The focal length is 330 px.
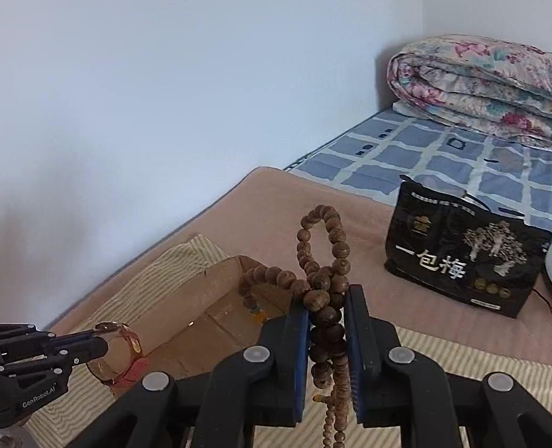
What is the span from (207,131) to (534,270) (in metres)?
0.627

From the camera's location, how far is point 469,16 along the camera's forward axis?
106.3 centimetres

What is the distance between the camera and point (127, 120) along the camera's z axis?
50.0 centimetres

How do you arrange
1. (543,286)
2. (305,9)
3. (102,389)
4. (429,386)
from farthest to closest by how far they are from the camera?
(305,9) → (543,286) → (102,389) → (429,386)

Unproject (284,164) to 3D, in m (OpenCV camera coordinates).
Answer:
(0.021, -0.159, 0.867)

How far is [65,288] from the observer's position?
19.76 inches

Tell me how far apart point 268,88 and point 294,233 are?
0.355 metres

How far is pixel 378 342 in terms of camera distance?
3.14 inches

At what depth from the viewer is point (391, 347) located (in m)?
0.079

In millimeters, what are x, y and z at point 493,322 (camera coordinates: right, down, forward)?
(310, 151, 384)

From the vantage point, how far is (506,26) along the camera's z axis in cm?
97.5

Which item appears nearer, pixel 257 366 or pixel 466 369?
pixel 257 366

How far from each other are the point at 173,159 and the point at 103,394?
0.434 metres

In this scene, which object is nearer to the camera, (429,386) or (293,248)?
(429,386)

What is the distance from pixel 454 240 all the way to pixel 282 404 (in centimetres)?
42.4

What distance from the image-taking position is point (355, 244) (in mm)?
563

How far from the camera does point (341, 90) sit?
94.0 centimetres

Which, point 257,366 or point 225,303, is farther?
point 225,303

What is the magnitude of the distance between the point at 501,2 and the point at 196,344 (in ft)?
5.379

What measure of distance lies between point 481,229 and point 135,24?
0.616 meters

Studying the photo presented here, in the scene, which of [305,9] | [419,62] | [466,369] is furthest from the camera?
[419,62]

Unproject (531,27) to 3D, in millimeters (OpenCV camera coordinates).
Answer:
(1077, -855, 895)

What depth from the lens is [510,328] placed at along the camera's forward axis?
368 millimetres
